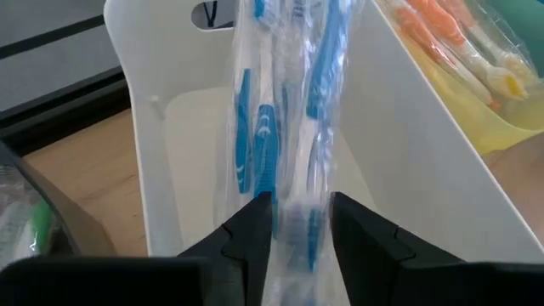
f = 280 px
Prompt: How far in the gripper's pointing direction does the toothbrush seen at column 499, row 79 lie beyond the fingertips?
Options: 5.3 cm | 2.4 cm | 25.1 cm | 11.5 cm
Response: 11.5 cm

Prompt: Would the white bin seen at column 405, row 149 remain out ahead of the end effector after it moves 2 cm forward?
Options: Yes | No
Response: Yes

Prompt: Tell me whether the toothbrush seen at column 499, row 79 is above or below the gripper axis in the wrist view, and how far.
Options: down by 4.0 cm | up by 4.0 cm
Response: up by 4.0 cm

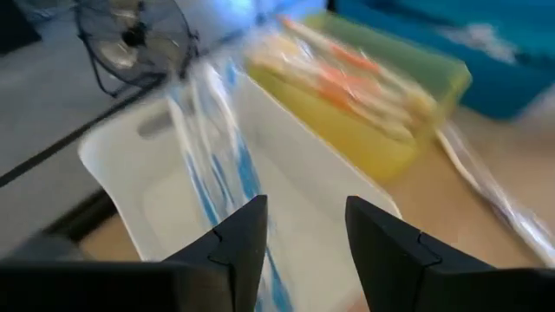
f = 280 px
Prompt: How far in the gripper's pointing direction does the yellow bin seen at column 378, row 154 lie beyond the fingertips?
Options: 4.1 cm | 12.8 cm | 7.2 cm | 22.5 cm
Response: 12.8 cm

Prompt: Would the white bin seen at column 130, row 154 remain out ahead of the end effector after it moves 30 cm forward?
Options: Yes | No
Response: No

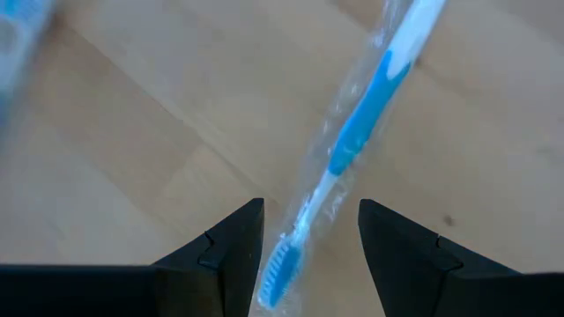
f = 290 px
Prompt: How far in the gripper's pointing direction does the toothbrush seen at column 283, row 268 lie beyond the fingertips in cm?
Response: 0.5 cm.

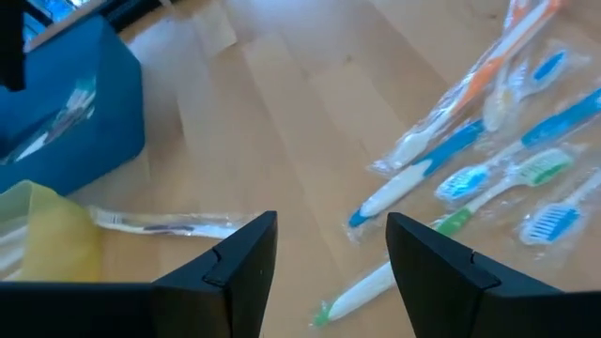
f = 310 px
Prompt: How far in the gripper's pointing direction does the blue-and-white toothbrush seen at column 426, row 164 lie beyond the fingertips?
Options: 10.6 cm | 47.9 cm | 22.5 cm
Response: 10.6 cm

